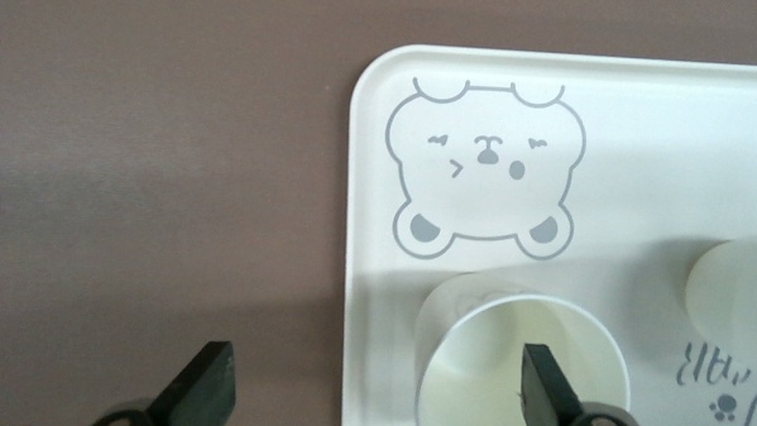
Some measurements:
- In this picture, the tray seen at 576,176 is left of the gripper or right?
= right
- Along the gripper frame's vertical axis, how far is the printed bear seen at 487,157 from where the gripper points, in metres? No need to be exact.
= 0.07 up
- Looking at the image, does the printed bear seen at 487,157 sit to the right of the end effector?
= yes
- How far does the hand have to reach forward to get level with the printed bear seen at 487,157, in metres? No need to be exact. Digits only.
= 0.09
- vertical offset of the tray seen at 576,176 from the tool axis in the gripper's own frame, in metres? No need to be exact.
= 0.06 up
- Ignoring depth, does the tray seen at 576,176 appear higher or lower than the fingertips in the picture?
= higher
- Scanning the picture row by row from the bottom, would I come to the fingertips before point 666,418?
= no
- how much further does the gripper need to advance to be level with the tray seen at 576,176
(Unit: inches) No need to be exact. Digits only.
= 4
